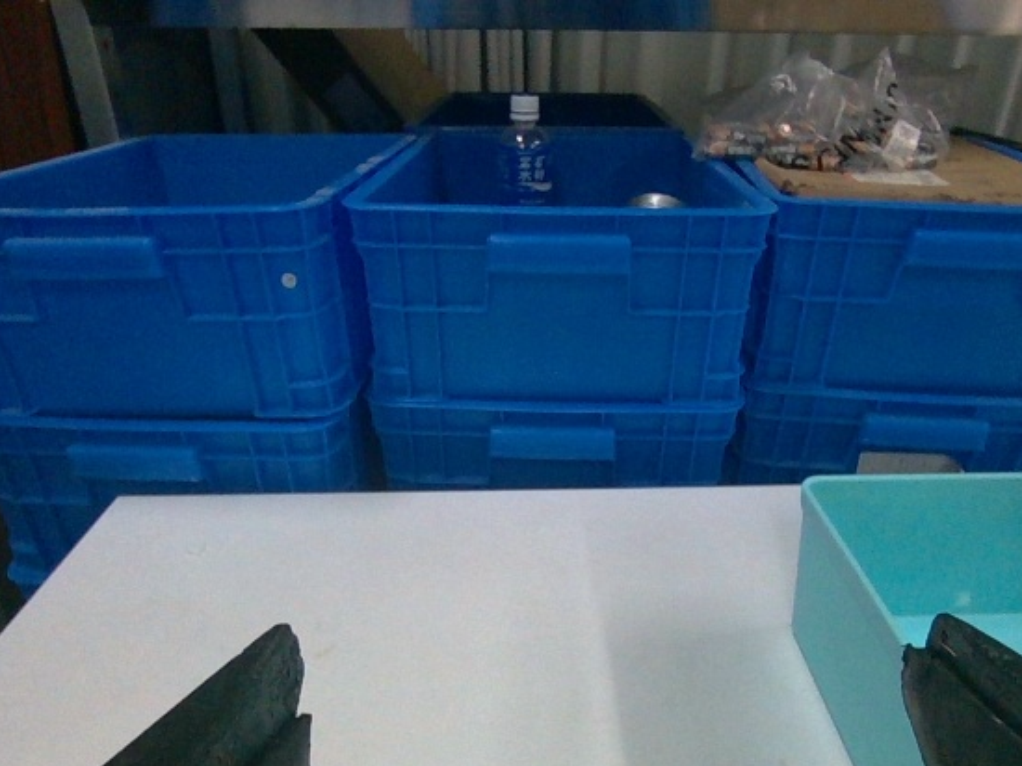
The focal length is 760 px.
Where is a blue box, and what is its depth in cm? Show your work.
Pixel: (591, 298)
Edges: (366, 266), (753, 266)
Apparent size = 753 - 366 = 387 px
Actual size ≈ 28.9 cm
Distance = focal length · actual size / apparent size = 760 · 28.9 / 387 = 56.8 cm
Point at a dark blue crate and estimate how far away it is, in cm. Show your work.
Pixel: (879, 296)
Edges: (925, 393), (935, 204)
Apparent size = √((935 - 925)² + (393 - 204)²) = 189 px
Actual size ≈ 15.9 cm
Distance = focal length · actual size / apparent size = 760 · 15.9 / 189 = 63.9 cm
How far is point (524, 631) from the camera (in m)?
0.46
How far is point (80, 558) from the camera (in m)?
0.52
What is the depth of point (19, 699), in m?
0.41
